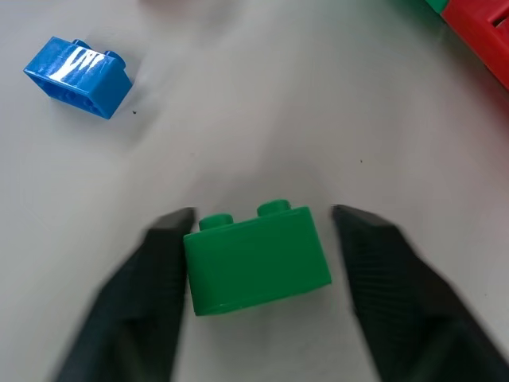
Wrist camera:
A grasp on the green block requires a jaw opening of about 2.2 centimetres.
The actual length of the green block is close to 3.7 centimetres.
